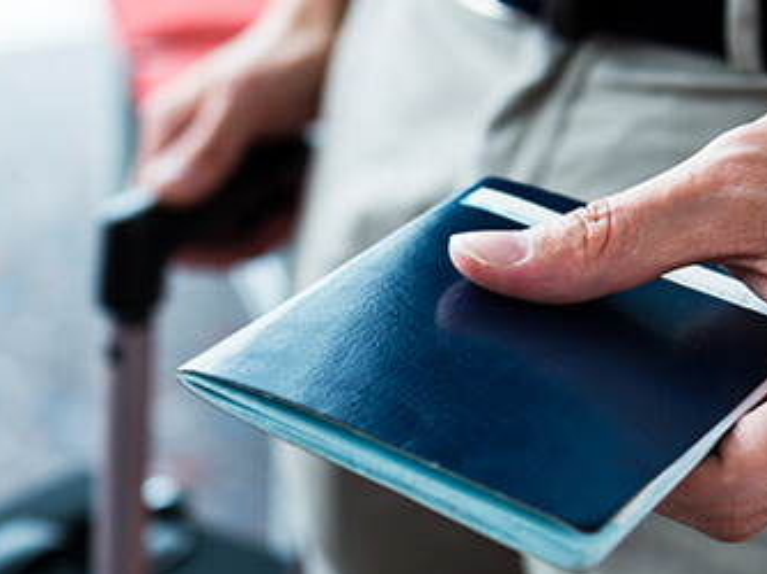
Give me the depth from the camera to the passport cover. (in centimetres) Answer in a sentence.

I'd estimate 48.7 cm.

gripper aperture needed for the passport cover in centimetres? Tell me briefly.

Something like 8.3 cm.

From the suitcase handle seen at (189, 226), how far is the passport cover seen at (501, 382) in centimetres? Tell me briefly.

About 31.8 cm.

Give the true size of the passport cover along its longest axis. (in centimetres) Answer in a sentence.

I'd say 13.4 cm.

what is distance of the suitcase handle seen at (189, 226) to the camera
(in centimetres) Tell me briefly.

Depth: 79.4 cm.

